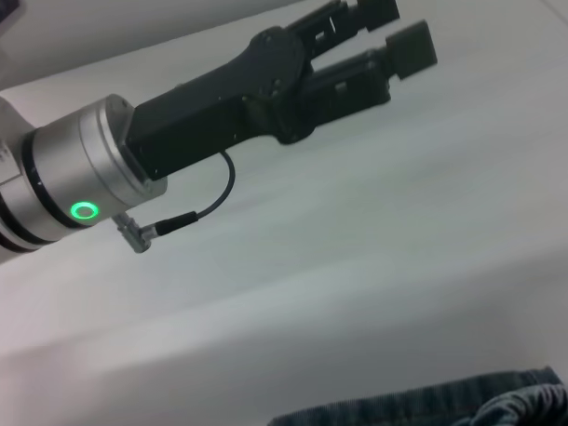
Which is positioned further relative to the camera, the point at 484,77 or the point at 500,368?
the point at 484,77

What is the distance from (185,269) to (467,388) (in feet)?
0.710

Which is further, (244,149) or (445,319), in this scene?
(244,149)

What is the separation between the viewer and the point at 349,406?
11.85 inches

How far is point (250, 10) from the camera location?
2.108 feet

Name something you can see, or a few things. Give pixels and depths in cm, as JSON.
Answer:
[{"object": "shorts", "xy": [428, 413], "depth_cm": 30.5}]

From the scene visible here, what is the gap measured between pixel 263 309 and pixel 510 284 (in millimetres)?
165

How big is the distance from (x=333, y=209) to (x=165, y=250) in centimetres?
13.5

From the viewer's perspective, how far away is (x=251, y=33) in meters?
0.604

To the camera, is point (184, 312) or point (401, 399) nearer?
point (401, 399)

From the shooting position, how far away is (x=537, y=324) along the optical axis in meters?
0.346

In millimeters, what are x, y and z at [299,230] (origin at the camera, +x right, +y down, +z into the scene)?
(12, 13, 429)

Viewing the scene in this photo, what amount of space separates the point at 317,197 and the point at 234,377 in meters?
0.155

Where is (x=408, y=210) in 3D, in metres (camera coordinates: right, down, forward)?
(0.093, -0.002, 0.420)

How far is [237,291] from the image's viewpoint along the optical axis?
0.404 m

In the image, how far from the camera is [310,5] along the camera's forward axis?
0.620 m

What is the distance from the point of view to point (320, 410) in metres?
0.302

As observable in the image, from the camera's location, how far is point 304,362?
360 mm
